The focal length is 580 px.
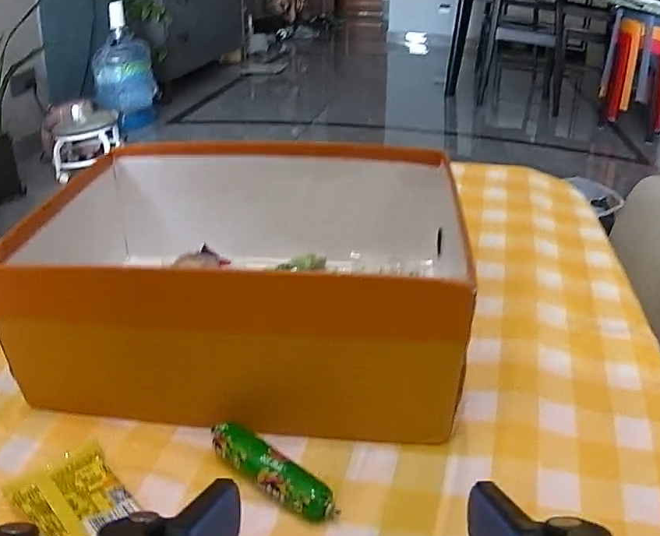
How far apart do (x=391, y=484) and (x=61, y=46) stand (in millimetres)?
2511

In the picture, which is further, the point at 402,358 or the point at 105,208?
the point at 105,208

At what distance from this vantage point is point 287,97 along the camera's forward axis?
2770mm

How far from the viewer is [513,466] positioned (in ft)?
1.024

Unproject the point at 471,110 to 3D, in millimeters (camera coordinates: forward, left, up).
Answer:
(2597, -640, 745)

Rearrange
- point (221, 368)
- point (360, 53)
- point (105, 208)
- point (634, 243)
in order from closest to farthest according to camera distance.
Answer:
1. point (221, 368)
2. point (105, 208)
3. point (634, 243)
4. point (360, 53)

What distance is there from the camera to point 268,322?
298mm

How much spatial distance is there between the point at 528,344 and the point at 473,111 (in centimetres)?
237.7

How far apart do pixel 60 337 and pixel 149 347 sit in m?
0.059

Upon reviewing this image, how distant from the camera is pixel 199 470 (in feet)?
1.025

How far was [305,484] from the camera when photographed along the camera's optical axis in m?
0.283

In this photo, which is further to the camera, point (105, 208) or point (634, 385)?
point (105, 208)

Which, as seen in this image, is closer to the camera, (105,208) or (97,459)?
(97,459)

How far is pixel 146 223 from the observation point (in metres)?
0.508

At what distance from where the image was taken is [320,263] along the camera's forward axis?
1.577 feet

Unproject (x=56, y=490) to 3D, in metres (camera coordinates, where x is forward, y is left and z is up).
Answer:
(0.278, 0.152, -0.116)

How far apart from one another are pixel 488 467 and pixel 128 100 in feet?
7.650

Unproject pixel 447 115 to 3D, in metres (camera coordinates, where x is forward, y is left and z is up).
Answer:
(2.500, -0.509, 0.684)

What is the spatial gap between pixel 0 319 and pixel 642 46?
105.24 inches

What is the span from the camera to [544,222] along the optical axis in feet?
1.985

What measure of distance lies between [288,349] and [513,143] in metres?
2.107

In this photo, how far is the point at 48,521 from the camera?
0.848 ft

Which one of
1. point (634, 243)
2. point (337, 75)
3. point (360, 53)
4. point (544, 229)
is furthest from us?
point (360, 53)
